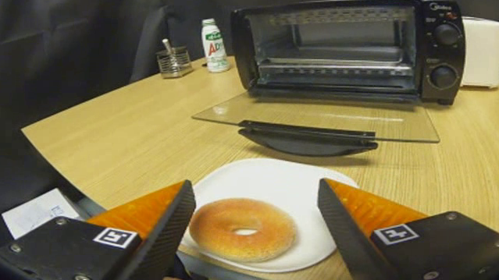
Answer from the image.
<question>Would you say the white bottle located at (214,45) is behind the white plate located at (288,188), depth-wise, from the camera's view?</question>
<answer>Yes.</answer>
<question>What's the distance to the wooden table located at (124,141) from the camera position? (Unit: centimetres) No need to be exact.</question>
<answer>39 centimetres.</answer>
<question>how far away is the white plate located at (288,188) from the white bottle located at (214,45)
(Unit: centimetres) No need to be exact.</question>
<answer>61 centimetres.</answer>
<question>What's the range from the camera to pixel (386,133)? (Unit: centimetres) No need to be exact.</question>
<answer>29 centimetres.</answer>
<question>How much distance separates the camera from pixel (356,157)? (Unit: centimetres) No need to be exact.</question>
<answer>26 centimetres.</answer>
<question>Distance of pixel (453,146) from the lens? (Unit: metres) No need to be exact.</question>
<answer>0.22 metres.</answer>
